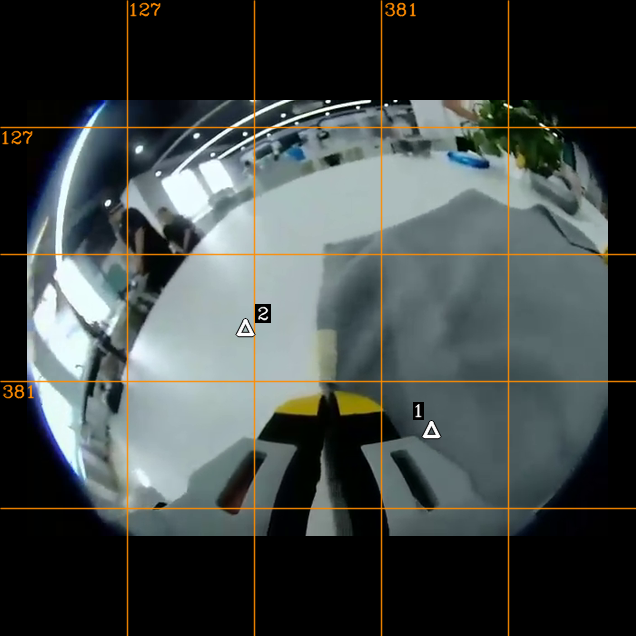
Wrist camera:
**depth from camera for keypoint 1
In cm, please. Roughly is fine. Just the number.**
9

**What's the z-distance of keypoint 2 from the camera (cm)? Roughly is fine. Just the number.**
21

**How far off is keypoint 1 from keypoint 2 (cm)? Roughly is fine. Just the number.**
20

